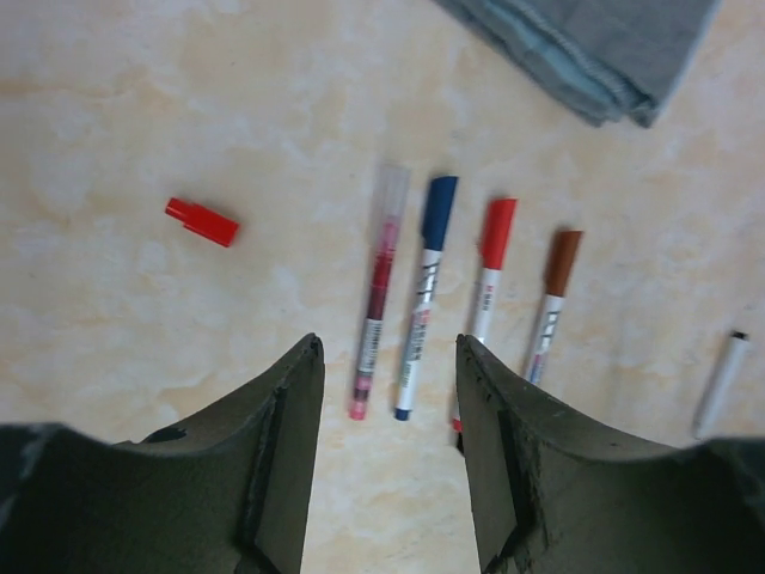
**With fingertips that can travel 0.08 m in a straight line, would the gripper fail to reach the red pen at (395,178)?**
yes

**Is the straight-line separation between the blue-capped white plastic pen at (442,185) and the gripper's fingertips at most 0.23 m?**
yes

